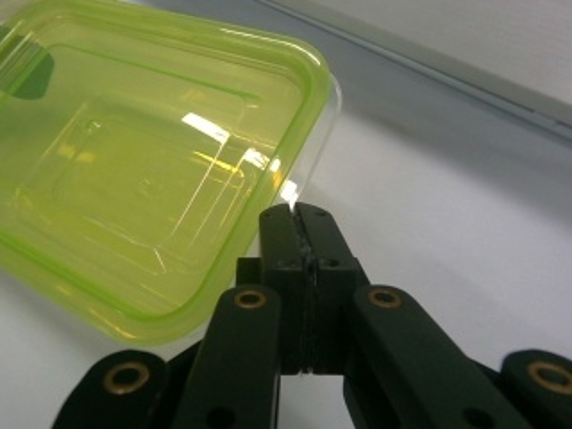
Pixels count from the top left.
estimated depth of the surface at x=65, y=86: 8in
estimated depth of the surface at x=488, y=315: 6in
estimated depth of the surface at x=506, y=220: 6in
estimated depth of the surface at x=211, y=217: 7in
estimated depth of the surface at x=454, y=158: 7in
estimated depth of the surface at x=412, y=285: 6in
